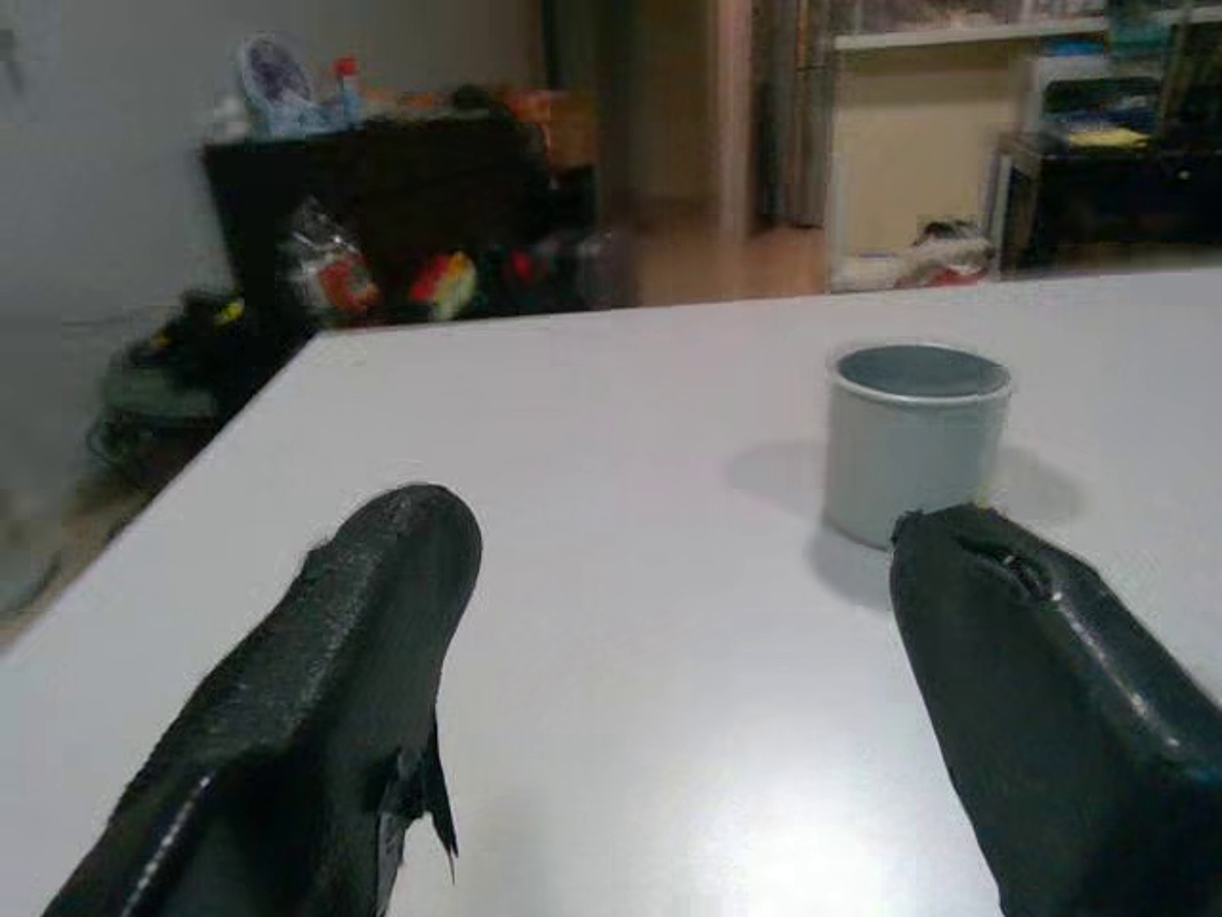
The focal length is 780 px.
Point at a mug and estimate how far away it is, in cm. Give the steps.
Pixel: (917, 440)
Opposite edges: (828, 443), (998, 450)
Apparent size = √((998 - 828)² + (450 - 443)²) = 170 px
Actual size ≈ 7.6 cm
Depth = focal length × actual size / apparent size = 780 × 7.6 / 170 = 34.9 cm
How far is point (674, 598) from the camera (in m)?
0.353
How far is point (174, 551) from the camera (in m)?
0.413
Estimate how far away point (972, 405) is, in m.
0.338
